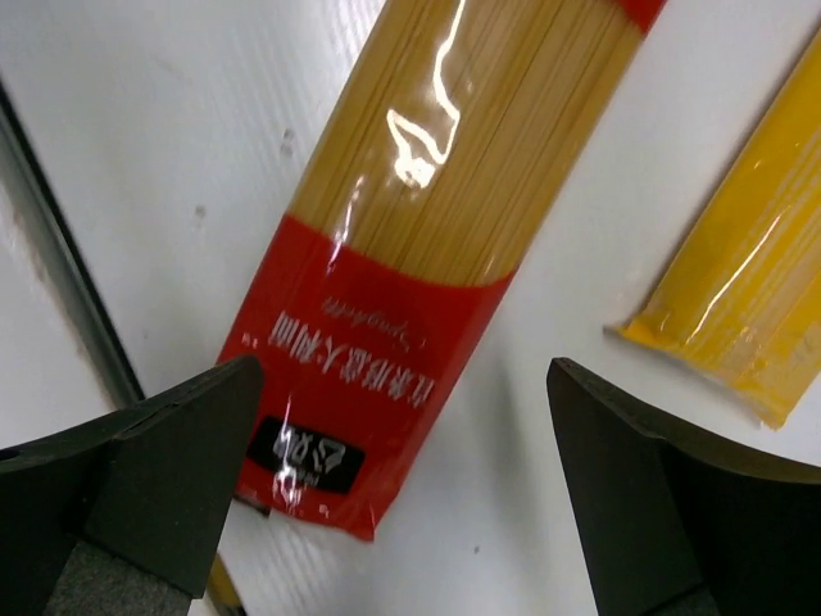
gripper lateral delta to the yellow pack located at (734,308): right: 123 millimetres
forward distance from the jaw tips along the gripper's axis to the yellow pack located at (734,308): 39 millimetres
